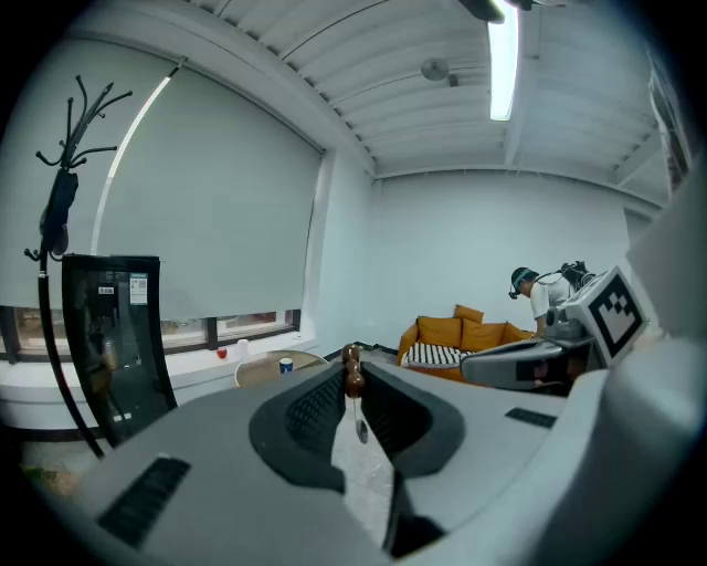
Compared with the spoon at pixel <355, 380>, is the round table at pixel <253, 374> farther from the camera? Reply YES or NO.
YES

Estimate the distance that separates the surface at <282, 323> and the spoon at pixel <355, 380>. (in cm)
196.6

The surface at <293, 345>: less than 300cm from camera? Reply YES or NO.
YES

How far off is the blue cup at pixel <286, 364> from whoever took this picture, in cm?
84.9

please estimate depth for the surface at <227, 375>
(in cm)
90.1

